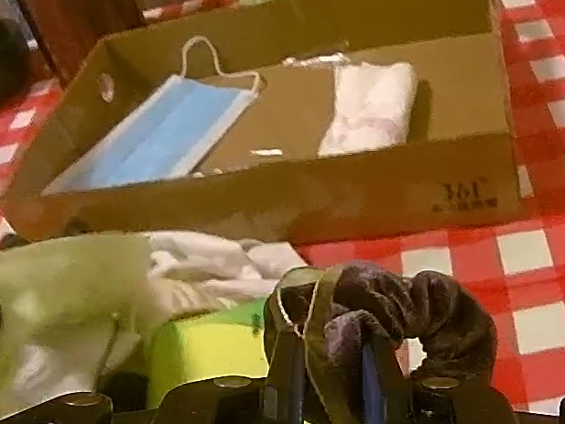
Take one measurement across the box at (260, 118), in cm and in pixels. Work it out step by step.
Physical size: about 35.4 cm
Edge pixels: (27, 148), (507, 88)
Size in the image = sqrt((507 - 27)^2 + (148 - 88)^2) = 484 px
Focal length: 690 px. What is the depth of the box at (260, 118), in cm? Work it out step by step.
Depth = focal length * physical size / size in the image = 690 * 35.4 / 484 = 50.5 cm
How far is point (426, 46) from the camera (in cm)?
53.7
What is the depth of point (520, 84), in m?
0.474
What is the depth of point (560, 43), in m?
0.499
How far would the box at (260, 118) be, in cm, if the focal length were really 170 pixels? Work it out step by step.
Depth = focal length * physical size / size in the image = 170 * 35.4 / 484 = 12.4 cm
